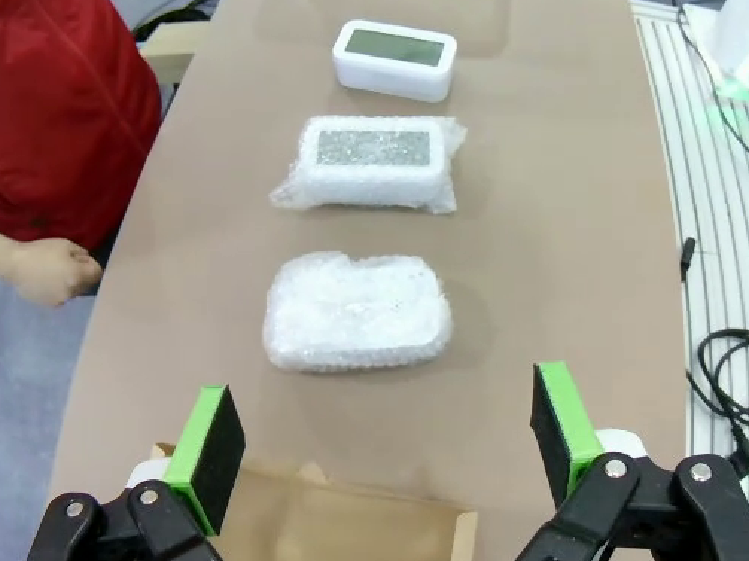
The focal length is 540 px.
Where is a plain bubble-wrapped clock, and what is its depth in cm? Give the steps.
Location: (356, 311)
Opposite edges: (265, 311), (450, 311)
Span in pixels = 450 - 265 = 185 px
Actual span: about 15.2 cm
Distance = focal length * actual span / span in pixels = 540 * 15.2 / 185 = 44.4 cm
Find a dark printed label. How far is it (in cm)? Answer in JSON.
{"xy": [374, 148], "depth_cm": 51.6}
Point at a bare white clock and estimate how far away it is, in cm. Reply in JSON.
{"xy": [396, 58], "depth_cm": 58.3}
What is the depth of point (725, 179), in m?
0.702
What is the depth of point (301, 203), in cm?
52.9
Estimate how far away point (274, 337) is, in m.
0.423
